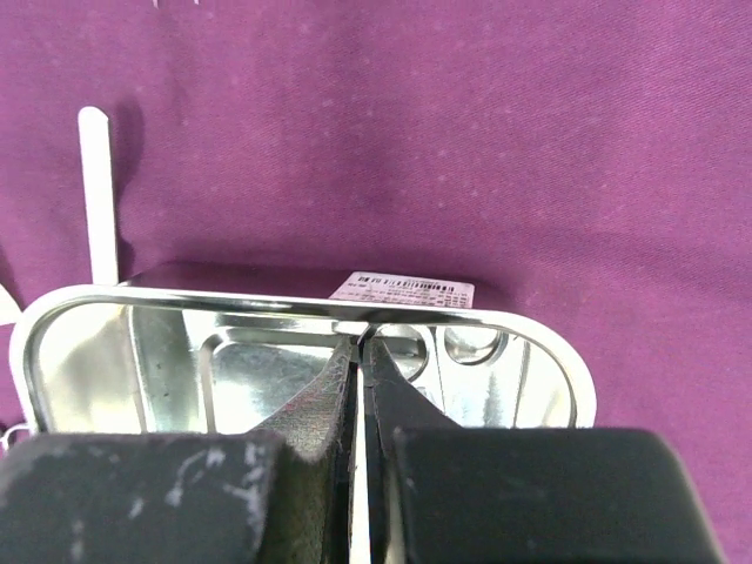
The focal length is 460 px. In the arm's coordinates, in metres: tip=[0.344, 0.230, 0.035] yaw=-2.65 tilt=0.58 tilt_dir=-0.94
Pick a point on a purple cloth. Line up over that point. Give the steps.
Purple cloth: at (549, 152)
Going straight down, the gripper lands at: (368, 331)
Gap right in the picture ≈ 0.054 m
Gap up in the picture ≈ 0.061 m
Picture right, in the arm's axes = (cos(yaw), sin(yaw)) = (cos(-2.65), sin(-2.65)) = (-0.882, -0.472)
Picture up, in the arm's axes = (-sin(yaw), cos(yaw)) = (0.472, -0.882)
Move = gap right × picture right + gap up × picture up = 0.054 × (-0.882, -0.472) + 0.061 × (0.472, -0.882) = (-0.019, -0.079) m
Target = tip + move = (0.344, 0.230) + (-0.019, -0.079) = (0.325, 0.151) m
Distance to move = √((-0.019)² + (-0.079)²) = 0.081 m
Lined up to begin with (within 0.02 m)? 0.081 ≥ 0.02, so no
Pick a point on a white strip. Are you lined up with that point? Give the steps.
White strip: at (92, 120)
Going straight down, the gripper lands at: (368, 331)
Gap right in the picture ≈ -0.083 m
Gap up in the picture ≈ 0.069 m
Picture right, in the arm's axes = (cos(yaw), sin(yaw)) = (cos(-2.65), sin(-2.65)) = (-0.882, -0.472)
Picture up, in the arm's axes = (-sin(yaw), cos(yaw)) = (0.472, -0.882)
Move = gap right × picture right + gap up × picture up = -0.083 × (-0.882, -0.472) + 0.069 × (0.472, -0.882) = (0.106, -0.022) m
Target = tip + move = (0.344, 0.230) + (0.106, -0.022) = (0.450, 0.208) m
Distance to move = √(0.106² + (-0.022)²) = 0.108 m
Lined up (within 0.02 m)? 0.108 ≥ 0.02, so no
